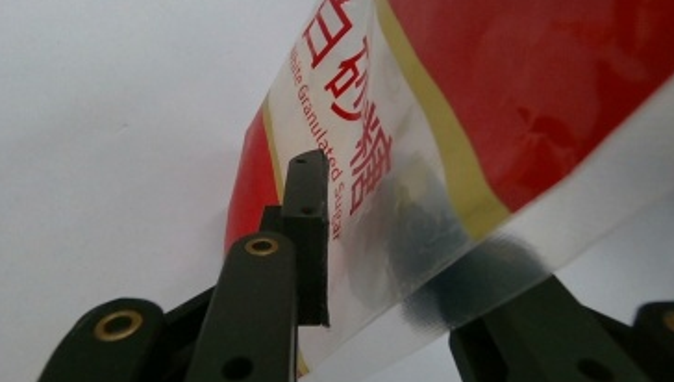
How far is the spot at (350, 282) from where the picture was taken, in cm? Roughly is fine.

About 9 cm

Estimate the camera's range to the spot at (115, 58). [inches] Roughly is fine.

About 8 in

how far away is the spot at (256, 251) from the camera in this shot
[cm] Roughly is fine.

About 8 cm

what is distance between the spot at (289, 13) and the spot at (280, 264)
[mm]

About 262 mm

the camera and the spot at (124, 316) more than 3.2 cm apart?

Yes

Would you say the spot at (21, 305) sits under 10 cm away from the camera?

No

